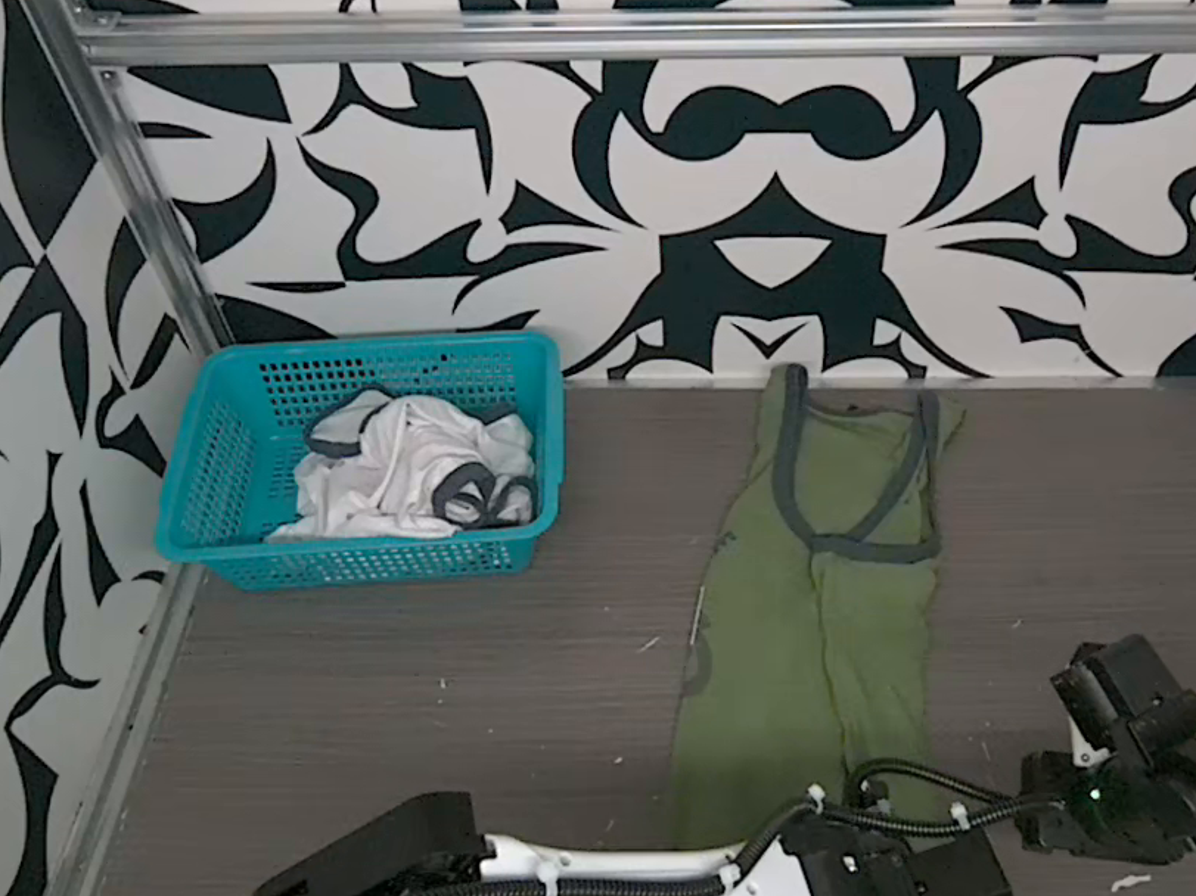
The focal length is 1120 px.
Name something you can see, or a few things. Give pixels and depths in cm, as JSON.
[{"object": "white grey tank top", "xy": [375, 464], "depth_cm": 103.3}, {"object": "teal plastic basket", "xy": [238, 431], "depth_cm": 112.7}]
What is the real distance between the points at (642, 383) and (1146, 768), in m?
0.759
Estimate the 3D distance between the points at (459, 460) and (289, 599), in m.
0.227
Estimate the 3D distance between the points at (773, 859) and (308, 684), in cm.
60.0
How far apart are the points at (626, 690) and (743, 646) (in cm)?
11.3
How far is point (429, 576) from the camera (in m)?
1.053
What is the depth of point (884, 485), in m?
1.130
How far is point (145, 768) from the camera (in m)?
0.956
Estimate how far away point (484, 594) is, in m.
1.053
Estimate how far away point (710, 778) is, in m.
0.926
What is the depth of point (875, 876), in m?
0.628
